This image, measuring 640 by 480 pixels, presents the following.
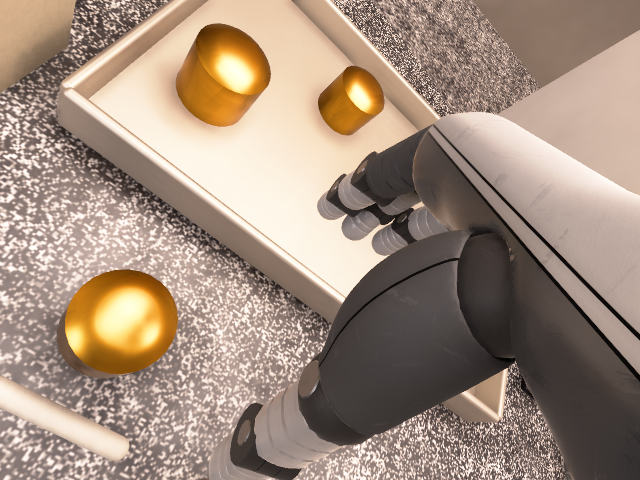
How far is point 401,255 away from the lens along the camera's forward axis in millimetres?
113

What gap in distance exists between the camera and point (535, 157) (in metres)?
0.11

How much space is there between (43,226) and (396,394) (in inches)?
14.44

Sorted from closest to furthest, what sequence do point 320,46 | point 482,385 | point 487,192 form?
point 487,192 < point 482,385 < point 320,46

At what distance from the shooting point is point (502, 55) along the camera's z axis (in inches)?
43.07

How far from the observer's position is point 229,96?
1.430 feet

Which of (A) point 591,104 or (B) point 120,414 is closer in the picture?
(B) point 120,414

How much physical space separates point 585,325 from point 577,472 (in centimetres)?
2.8

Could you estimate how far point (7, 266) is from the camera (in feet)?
1.11

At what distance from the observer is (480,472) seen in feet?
1.90

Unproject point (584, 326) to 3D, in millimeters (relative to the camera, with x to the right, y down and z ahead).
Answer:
(47, 15, 75)

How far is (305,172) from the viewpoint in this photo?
543 millimetres

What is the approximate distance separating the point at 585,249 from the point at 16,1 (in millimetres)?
395

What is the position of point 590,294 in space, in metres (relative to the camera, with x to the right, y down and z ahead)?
(0.050, 0.010, 0.077)

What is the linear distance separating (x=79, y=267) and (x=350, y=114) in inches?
14.87

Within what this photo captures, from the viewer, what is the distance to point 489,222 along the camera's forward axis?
10.5cm

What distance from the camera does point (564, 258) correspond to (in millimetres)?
83

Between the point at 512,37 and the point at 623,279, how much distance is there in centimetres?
192.9

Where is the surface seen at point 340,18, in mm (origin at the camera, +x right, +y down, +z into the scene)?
(31, -334, 628)

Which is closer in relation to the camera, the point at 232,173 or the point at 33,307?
the point at 33,307

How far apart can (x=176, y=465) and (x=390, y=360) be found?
0.34 metres

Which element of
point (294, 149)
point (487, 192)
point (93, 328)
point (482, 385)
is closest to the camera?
point (487, 192)

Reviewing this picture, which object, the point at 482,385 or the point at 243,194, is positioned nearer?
the point at 243,194
